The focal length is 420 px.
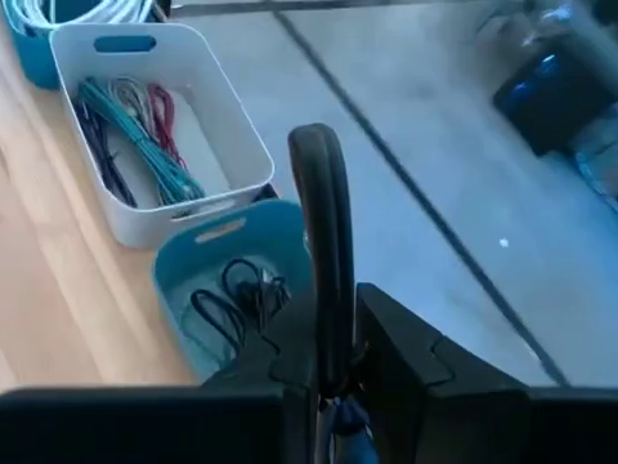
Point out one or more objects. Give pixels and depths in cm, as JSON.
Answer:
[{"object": "blue bin", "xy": [180, 263], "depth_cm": 33.5}]

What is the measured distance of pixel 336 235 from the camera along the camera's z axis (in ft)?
0.262

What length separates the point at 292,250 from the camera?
0.382 meters

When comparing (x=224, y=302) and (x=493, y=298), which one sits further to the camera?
(x=493, y=298)

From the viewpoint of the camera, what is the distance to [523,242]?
2.009 metres

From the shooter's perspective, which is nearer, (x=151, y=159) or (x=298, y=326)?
(x=298, y=326)

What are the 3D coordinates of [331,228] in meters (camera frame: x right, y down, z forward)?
(0.004, -0.001, 0.080)

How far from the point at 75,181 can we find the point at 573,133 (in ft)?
8.519

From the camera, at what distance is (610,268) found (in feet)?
7.208

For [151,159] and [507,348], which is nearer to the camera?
[151,159]

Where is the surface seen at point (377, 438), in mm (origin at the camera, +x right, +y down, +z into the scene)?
(14, 42, 85)

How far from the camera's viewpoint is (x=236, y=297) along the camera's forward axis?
0.372m

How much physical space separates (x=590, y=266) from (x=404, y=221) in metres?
1.116

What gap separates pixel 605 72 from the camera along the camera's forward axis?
6.991ft

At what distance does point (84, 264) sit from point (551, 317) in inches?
77.66

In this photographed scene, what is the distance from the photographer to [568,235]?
2.191 m

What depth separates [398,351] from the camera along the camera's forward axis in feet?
0.232

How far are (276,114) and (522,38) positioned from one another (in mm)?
1863
